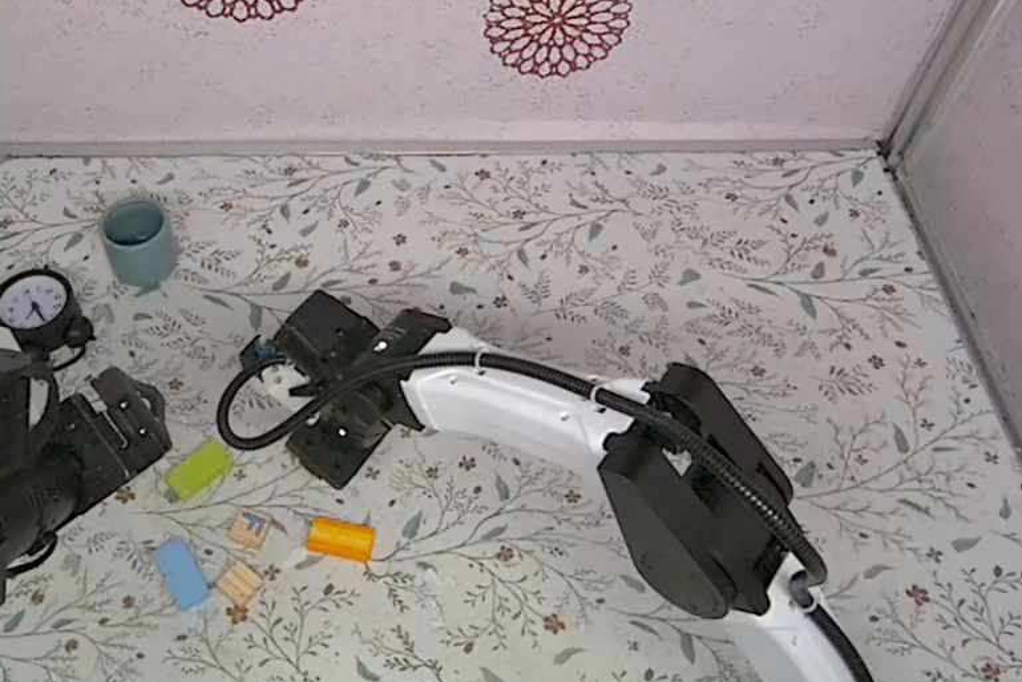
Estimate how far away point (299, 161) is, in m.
1.24
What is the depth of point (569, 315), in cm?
108.2
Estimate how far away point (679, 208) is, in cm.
118.7
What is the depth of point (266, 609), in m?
0.88
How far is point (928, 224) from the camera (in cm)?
123.8
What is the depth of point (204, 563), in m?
0.90
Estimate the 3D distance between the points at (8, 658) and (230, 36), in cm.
68.7
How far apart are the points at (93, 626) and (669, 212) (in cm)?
76.8
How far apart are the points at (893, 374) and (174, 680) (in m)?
0.77
